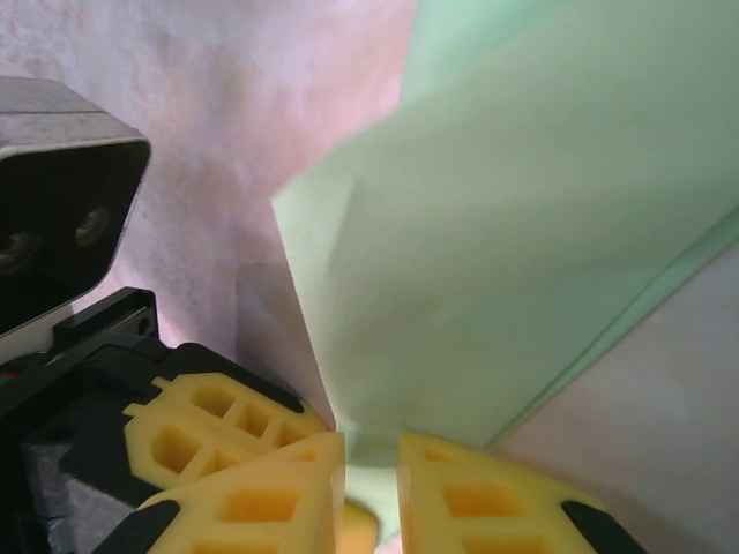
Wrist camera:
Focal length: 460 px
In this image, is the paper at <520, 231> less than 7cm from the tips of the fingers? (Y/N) Y
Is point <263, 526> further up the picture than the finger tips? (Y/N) N
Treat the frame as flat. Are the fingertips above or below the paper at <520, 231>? below
